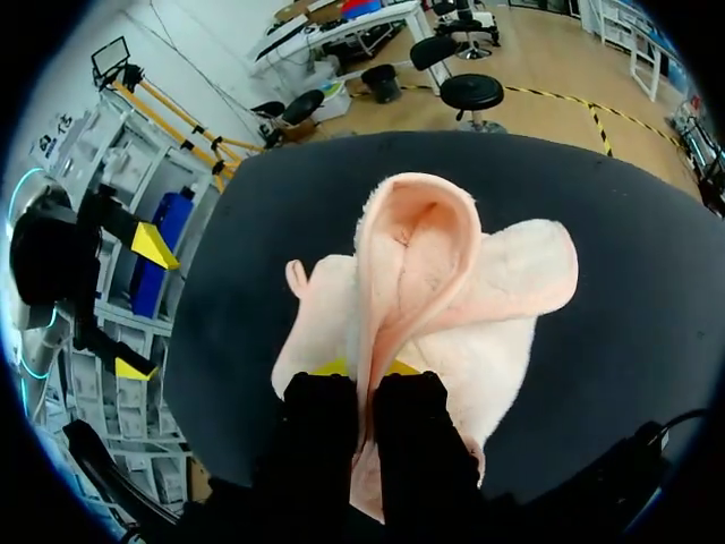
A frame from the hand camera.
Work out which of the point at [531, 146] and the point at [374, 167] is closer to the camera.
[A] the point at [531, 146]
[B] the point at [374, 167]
A
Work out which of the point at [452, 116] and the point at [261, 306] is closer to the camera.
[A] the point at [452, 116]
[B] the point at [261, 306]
B
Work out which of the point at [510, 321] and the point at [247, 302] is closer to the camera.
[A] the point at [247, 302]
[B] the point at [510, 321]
B
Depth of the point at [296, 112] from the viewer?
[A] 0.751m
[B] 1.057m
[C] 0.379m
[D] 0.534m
B
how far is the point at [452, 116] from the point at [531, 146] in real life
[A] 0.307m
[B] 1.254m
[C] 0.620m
B
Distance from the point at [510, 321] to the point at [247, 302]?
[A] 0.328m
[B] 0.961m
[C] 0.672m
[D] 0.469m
A
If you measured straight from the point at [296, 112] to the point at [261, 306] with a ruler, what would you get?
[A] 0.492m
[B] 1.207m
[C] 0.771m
B
